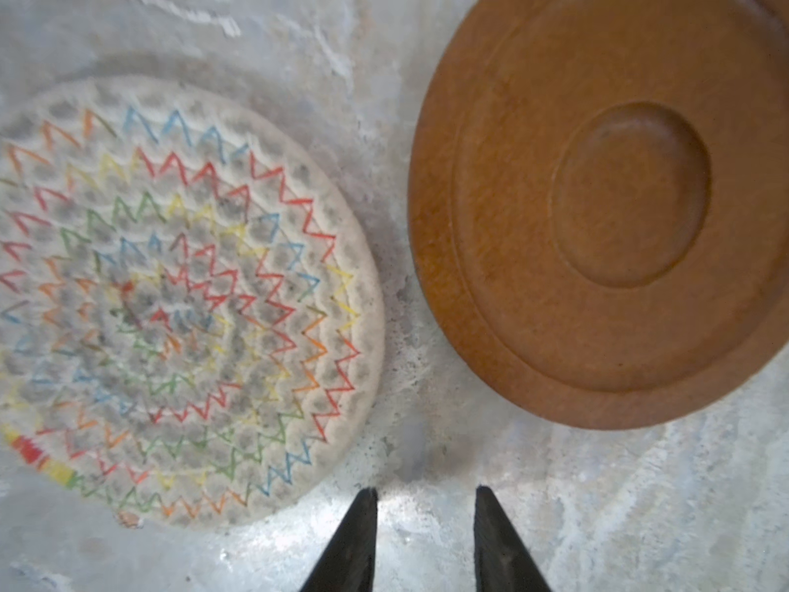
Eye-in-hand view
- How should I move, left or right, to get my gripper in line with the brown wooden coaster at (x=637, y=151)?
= right
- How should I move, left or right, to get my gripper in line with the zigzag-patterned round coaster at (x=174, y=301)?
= left
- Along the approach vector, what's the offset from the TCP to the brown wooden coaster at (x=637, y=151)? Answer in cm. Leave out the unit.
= 3.1
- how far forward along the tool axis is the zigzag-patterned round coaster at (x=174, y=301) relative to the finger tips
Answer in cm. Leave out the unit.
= 1.2
